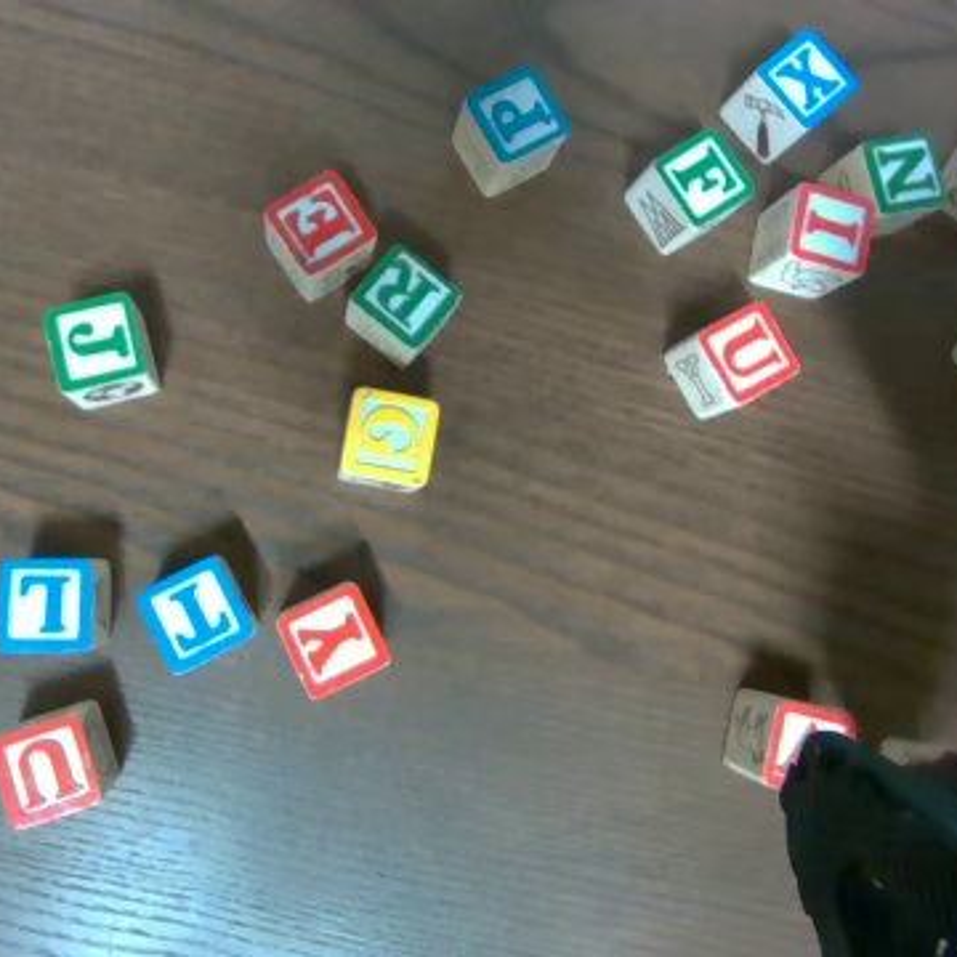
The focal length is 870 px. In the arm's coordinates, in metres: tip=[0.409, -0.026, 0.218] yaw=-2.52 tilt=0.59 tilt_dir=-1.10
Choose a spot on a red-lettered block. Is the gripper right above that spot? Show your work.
Red-lettered block: at (333, 636)
Spot straight below the gripper: (302, 652)
Offset right in the picture ≈ 0.010 m
Offset up in the picture ≈ 0.006 m
Picture right, in the arm's axes = (cos(yaw), sin(yaw)) = (cos(-2.52), sin(-2.52)) = (-0.813, -0.582)
Picture up, in the arm's axes = (-sin(yaw), cos(yaw)) = (0.582, -0.813)
Move = offset right * picture right + offset up * picture up = 0.010 * (-0.813, -0.582) + 0.006 * (0.582, -0.813) = (-0.005, -0.011) m
Target = tip + move = (0.409, -0.026) + (-0.005, -0.011) = (0.404, -0.037) m
Distance to move = sqrt((-0.005)^2 + (-0.011)^2) = 0.012 m
Lined up (within 0.02 m)? 0.012 < 0.02, so yes
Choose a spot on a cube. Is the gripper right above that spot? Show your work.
Cube: at (692, 187)
Spot straight below the gripper: (302, 652)
Offset right in the picture ≈ 0.137 m
Offset up in the picture ≈ 0.166 m
Picture right, in the arm's axes = (cos(yaw), sin(yaw)) = (cos(-2.52), sin(-2.52)) = (-0.813, -0.582)
Picture up, in the arm's axes = (-sin(yaw), cos(yaw)) = (0.582, -0.813)
Move = offset right * picture right + offset up * picture up = 0.137 * (-0.813, -0.582) + 0.166 * (0.582, -0.813) = (-0.015, -0.215) m
Target = tip + move = (0.409, -0.026) + (-0.015, -0.215) = (0.394, -0.241) m
Distance to move = sqrt((-0.015)^2 + (-0.215)^2) = 0.216 m
Lined up (within 0.02 m)? 0.216 >= 0.02, so no
